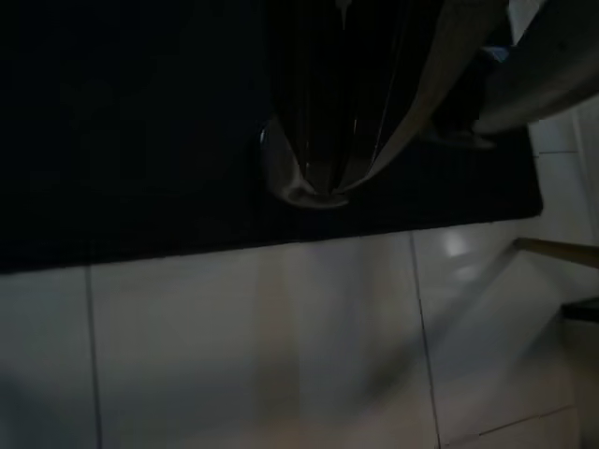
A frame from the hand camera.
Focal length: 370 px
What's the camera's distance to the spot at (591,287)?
0.87 meters
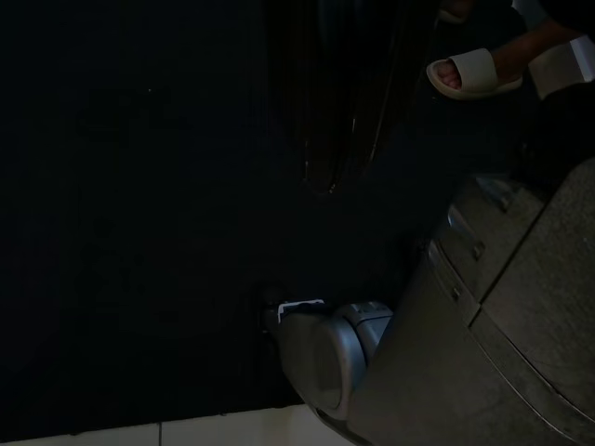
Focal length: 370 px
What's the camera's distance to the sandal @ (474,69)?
0.82 meters
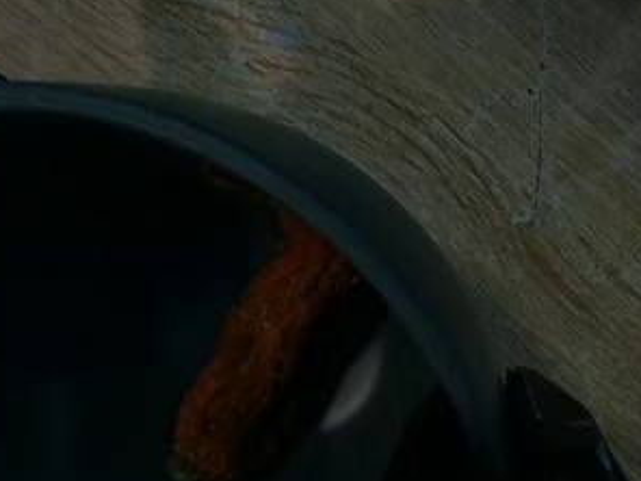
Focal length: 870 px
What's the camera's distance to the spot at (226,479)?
0.15 meters
